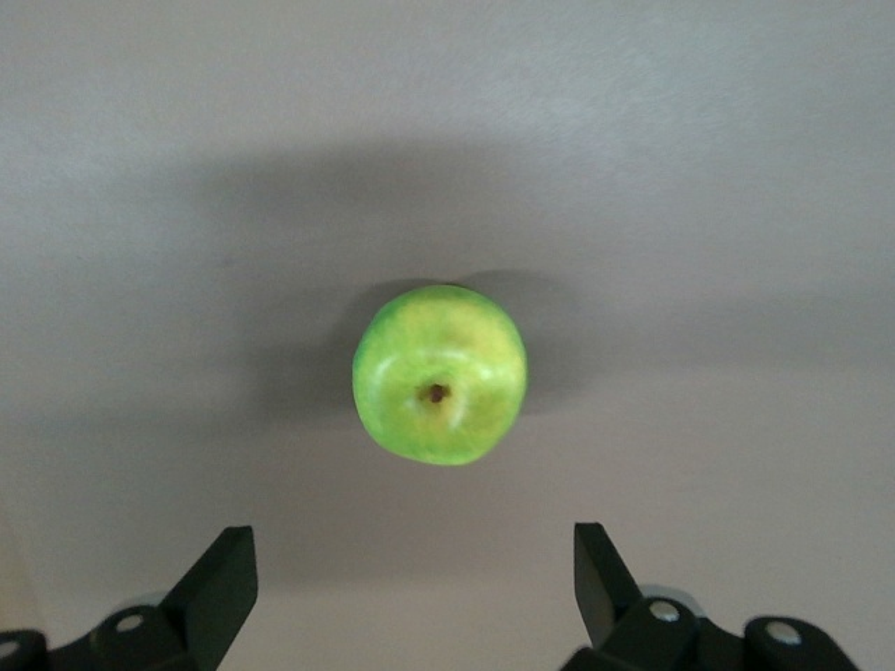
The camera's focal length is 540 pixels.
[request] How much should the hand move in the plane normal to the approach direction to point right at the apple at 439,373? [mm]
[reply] right: 7 millimetres; up: 38 millimetres
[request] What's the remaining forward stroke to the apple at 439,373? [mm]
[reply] ~65 millimetres
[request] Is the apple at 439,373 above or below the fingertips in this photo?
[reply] above
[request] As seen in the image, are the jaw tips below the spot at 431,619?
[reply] no
